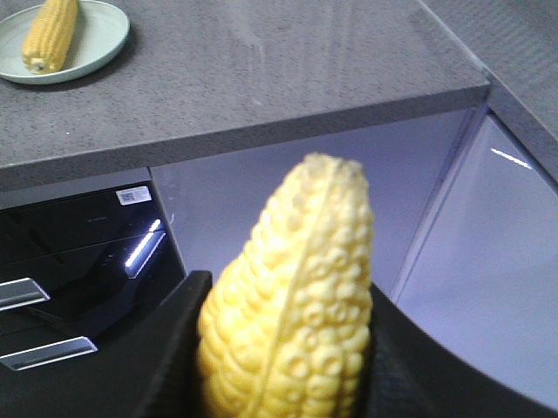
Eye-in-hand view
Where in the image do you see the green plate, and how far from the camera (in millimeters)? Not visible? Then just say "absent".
x=105, y=43, 644 mm
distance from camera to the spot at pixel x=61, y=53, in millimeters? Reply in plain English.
The spot at pixel x=61, y=53 appears at a camera distance of 572 mm.
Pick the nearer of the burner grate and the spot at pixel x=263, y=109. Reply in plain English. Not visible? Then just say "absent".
absent
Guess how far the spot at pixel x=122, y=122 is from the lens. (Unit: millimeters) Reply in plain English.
The spot at pixel x=122, y=122 appears at a camera distance of 530 mm.
